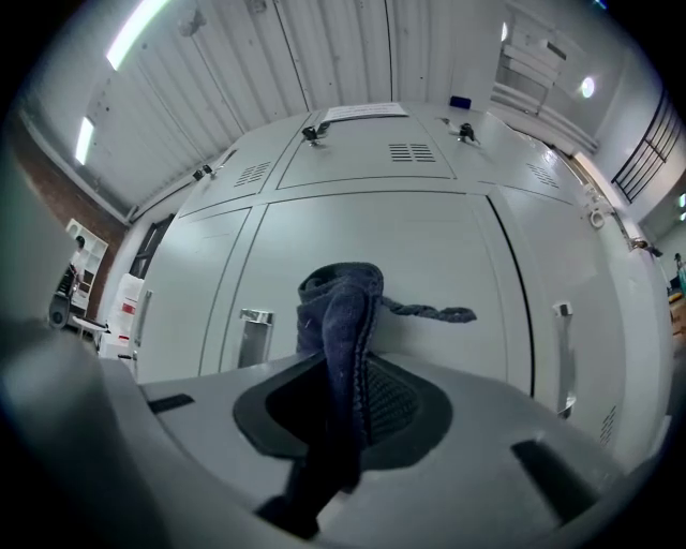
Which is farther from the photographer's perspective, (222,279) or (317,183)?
(317,183)

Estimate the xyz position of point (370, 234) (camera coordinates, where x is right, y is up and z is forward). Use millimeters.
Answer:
(26, 36, 159)

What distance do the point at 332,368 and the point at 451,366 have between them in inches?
3.57

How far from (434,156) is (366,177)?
0.125 metres

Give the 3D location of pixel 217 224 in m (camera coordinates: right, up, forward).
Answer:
(-0.206, 0.074, 0.218)

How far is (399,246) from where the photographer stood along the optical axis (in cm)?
14.8

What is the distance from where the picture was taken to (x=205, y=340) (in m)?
0.139

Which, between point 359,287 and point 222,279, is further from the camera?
point 222,279

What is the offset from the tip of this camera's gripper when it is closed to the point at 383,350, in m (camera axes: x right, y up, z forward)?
(0.037, -0.008, 0.007)

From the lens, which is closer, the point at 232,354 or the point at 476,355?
the point at 476,355

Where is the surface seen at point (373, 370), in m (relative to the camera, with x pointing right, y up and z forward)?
(0.017, -0.057, 0.083)

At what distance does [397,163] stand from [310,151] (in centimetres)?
16.4

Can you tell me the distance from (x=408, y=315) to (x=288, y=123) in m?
0.590

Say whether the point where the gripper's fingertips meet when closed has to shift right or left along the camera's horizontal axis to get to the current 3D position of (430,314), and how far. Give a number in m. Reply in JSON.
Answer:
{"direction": "right", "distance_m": 0.076}

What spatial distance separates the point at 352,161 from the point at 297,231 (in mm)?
146

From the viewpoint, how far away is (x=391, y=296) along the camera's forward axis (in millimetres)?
130

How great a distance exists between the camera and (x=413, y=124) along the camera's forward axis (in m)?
0.263

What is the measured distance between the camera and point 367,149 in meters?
0.232

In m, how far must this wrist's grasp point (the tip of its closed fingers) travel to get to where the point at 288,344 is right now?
0.046

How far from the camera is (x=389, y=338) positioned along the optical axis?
0.117 metres

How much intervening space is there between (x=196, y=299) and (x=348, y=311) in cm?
20.4

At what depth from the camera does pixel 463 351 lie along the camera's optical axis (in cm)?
10.2

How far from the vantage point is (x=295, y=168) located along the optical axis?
0.239 metres

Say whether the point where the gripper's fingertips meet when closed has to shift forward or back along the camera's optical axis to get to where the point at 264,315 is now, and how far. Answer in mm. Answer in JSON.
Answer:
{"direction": "forward", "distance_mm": 34}

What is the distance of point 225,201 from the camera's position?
24.3 centimetres

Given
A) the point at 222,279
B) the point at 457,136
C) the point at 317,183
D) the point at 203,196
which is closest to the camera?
the point at 222,279

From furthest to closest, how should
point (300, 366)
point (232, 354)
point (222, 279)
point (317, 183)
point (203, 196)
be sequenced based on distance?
1. point (203, 196)
2. point (317, 183)
3. point (222, 279)
4. point (232, 354)
5. point (300, 366)
